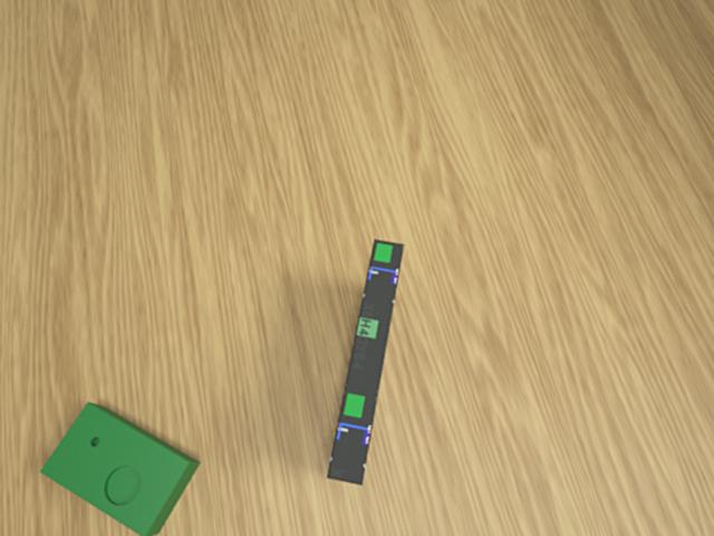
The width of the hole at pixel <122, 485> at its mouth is 0.018 meters.
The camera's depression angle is 68 deg.
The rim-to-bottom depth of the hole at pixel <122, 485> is 0.003 meters.
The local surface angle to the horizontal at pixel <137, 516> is 0 deg.
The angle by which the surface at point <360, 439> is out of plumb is 90 deg.
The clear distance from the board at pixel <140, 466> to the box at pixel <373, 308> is 0.071 meters.
